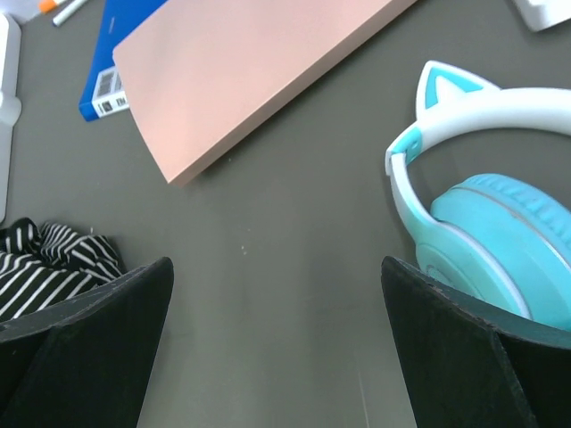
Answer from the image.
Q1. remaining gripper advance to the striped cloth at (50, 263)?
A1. 9.2 centimeters

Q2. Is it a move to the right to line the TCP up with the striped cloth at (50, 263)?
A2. no

